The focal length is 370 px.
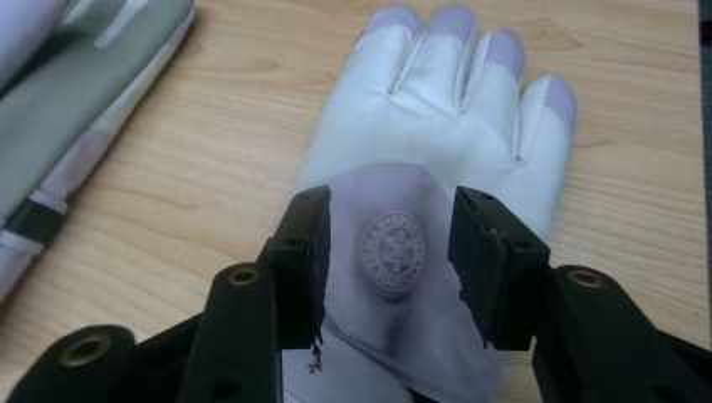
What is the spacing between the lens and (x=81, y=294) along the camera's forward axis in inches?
6.45

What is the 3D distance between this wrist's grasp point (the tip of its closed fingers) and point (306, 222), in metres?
0.04

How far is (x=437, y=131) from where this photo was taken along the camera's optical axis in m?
0.13

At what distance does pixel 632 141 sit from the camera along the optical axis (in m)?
0.18

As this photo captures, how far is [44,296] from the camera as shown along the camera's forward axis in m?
0.16

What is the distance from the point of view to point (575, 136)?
0.602 feet

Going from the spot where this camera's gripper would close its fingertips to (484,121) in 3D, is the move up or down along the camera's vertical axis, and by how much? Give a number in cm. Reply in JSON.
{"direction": "up", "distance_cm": 3.6}

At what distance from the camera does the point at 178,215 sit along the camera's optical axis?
6.95 inches

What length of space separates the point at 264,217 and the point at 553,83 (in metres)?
0.14

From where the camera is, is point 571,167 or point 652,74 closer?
point 571,167

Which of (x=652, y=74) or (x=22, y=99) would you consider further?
(x=652, y=74)

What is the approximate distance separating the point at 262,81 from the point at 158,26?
0.06 metres

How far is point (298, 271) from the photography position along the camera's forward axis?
0.235 feet

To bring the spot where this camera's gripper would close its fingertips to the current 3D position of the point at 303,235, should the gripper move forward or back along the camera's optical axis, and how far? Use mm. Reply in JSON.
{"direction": "back", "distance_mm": 38}

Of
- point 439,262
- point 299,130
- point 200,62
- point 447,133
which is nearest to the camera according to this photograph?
point 439,262

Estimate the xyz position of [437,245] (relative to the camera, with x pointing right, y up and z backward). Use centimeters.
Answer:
(2.5, -1.3, -11.0)

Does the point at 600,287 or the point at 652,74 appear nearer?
the point at 600,287

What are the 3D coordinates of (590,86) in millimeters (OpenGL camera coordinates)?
(127, 62, -196)

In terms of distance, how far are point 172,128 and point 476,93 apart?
157mm

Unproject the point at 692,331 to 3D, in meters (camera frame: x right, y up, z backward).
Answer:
(0.135, -0.052, -0.146)

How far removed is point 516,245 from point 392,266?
0.04 m

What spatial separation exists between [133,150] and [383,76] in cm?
13.8

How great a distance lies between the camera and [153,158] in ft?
0.62

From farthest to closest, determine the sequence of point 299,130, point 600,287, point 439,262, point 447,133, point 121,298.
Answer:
point 299,130 > point 121,298 > point 447,133 > point 439,262 > point 600,287

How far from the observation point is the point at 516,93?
15.8 centimetres

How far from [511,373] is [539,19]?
0.20 m

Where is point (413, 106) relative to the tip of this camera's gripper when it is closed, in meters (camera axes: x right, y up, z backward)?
(0.014, 0.043, -0.030)
